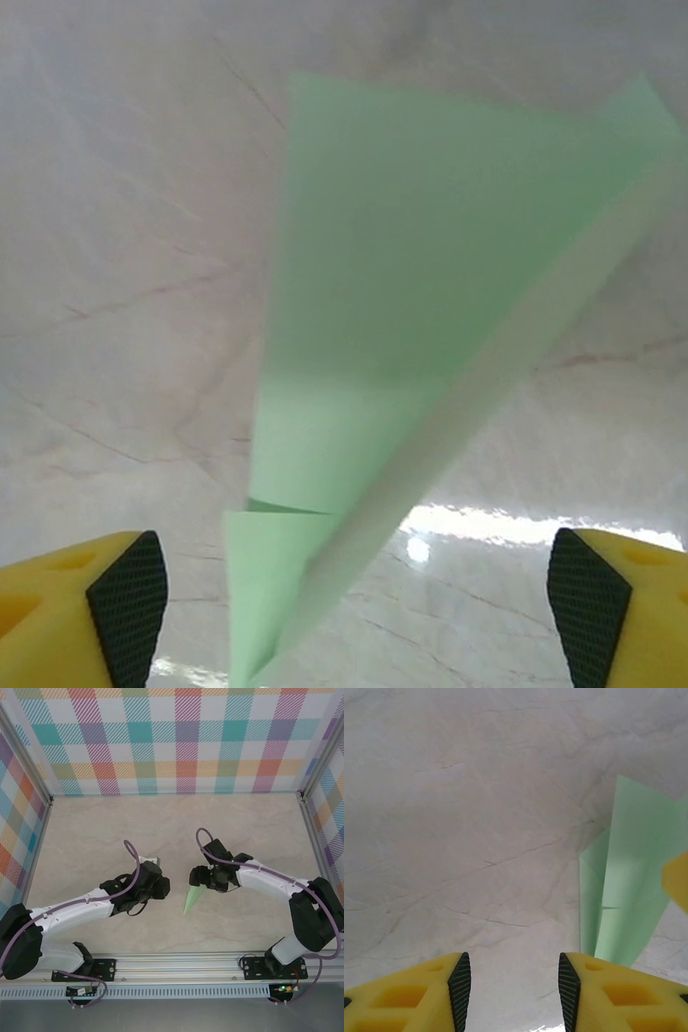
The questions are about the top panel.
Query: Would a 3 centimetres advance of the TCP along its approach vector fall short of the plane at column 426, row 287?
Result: yep
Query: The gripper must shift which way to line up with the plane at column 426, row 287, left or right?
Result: right
